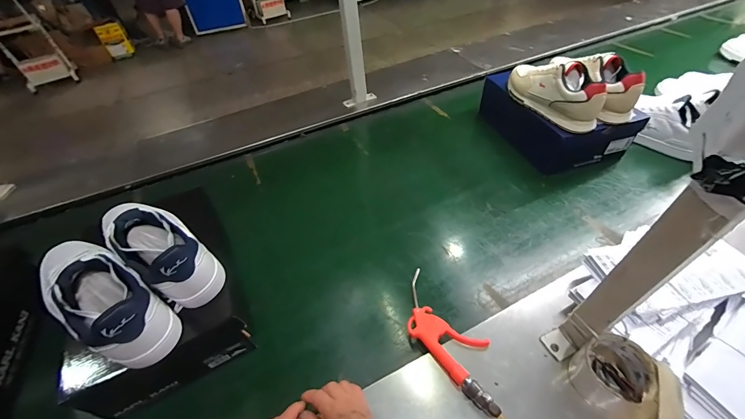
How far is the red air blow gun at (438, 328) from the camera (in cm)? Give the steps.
Edge pixels: (418, 267), (504, 418)
Real size ~ 28.9 cm
Size in pixels = sqrt((504 - 418)**2 + (418 - 267)**2) = 174 px
Focal length ~ 310 px
Depth = focal length * real size / size in pixels = 310 * 28.9 / 174 = 51.5 cm
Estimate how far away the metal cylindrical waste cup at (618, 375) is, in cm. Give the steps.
Edge pixels: (568, 376), (658, 376)
Real size ~ 12.6 cm
Size in pixels = 658 - 568 = 90 px
Depth = focal length * real size / size in pixels = 310 * 12.6 / 90 = 43.4 cm
